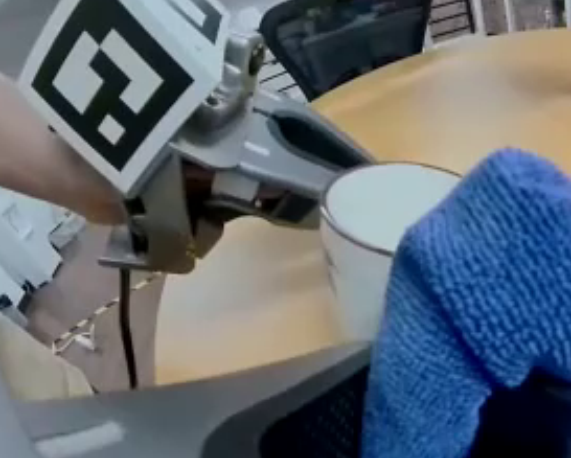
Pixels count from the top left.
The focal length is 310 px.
For this image, is the camera closer to the point at column 134, row 247 or not, when compared with the point at column 222, row 28?
A) Yes
B) No
B

Camera-to-point at column 226, row 86 range?
A) 148 mm
B) 312 mm
A

The point at column 285, row 149 is how far from the camera?
A) 885 mm
B) 500 mm
C) 159 mm
D) 282 mm
C

Distance from camera: which is greater, the point at column 243, row 331 or the point at column 180, row 318?
A) the point at column 243, row 331
B) the point at column 180, row 318
B

How far away does the point at column 406, row 82 sit from the point where this was shot?
A) 546 mm
B) 211 mm
C) 340 mm
A

